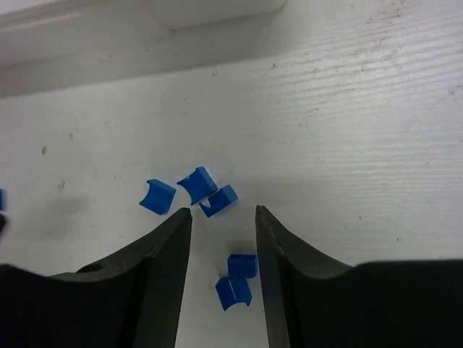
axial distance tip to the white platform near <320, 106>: 4.0 cm
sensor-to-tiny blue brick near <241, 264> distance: 16.0 cm
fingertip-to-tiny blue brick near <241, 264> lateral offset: right by 1.0 cm
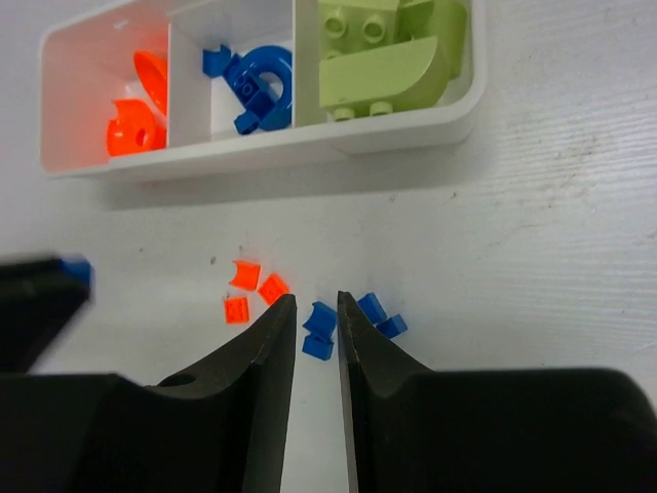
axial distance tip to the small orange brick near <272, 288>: 6.1 cm
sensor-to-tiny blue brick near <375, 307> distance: 21.6 cm
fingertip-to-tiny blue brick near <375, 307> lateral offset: right by 2.9 cm
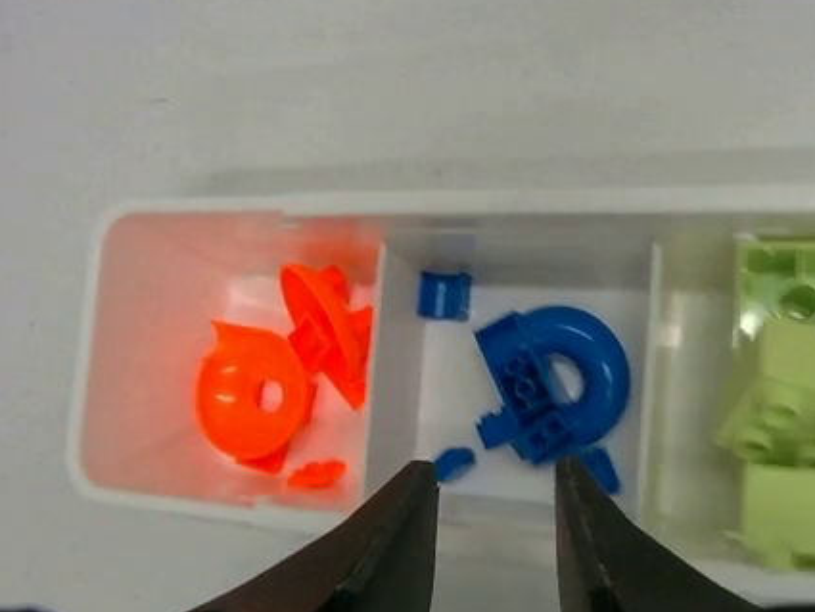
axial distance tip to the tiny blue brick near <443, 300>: 10.7 cm
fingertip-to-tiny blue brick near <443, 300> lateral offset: left by 2.1 cm
